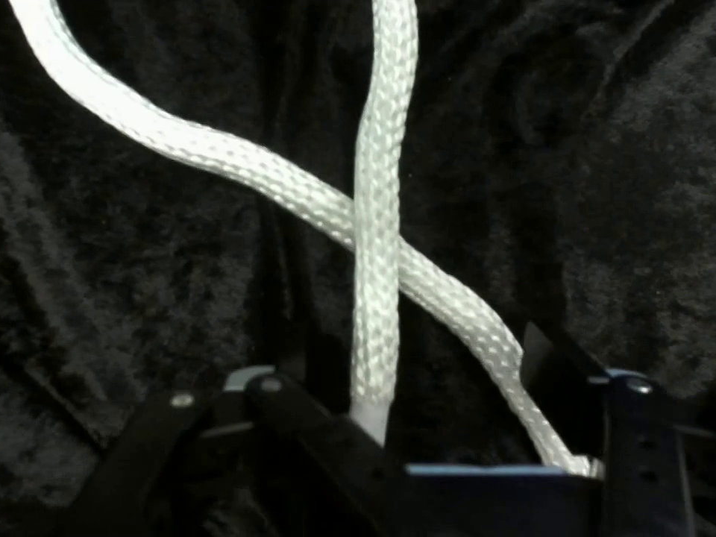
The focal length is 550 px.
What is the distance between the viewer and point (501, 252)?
0.604ft

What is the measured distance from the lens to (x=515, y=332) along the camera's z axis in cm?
18.4

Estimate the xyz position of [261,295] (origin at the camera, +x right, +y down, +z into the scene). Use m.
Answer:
(-0.033, 0.009, 0.182)

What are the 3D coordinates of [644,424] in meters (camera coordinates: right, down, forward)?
(0.052, 0.029, 0.104)

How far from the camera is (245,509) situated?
0.597ft

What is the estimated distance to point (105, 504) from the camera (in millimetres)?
82

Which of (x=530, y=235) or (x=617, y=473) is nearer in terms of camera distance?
(x=617, y=473)

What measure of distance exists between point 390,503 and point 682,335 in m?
0.148

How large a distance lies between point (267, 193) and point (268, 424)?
89 mm

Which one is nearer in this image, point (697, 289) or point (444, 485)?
point (444, 485)

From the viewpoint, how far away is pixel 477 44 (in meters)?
0.183

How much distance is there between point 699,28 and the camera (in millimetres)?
185

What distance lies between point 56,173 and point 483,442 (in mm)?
168

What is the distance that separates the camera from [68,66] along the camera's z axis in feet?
0.560

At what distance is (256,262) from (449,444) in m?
0.087

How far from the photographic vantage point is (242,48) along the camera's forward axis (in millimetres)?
182

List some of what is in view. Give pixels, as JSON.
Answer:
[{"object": "white braided rope", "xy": [377, 186]}]
